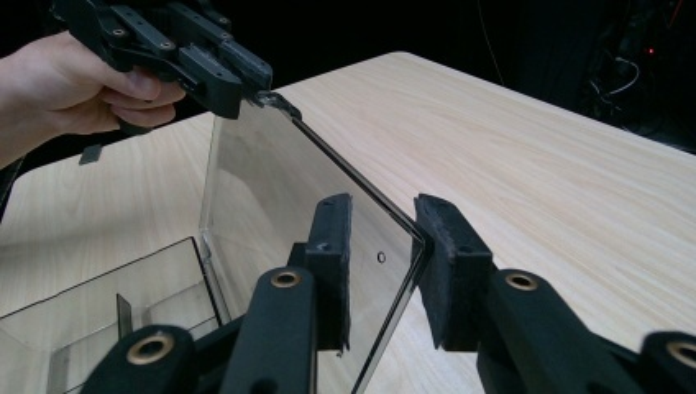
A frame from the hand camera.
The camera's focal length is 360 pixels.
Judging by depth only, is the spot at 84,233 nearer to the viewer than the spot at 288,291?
no
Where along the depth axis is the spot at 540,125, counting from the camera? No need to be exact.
approximately 40 centimeters
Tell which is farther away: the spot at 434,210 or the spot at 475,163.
the spot at 475,163
